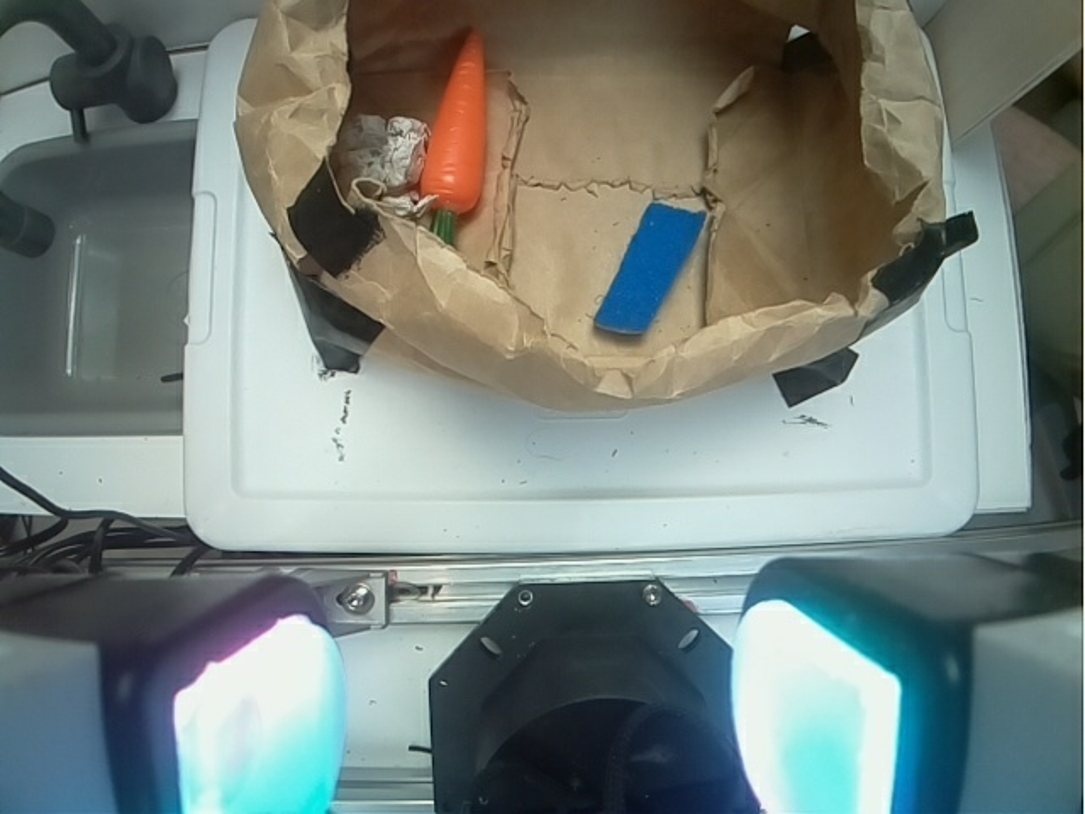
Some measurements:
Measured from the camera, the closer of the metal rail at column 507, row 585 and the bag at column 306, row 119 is the bag.
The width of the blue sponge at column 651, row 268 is 0.03 m.
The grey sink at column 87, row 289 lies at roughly 0.36 m from the camera.
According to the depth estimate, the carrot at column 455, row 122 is 0.27 m from the camera.
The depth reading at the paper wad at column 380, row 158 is 0.26 m.
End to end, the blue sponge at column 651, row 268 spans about 0.07 m.
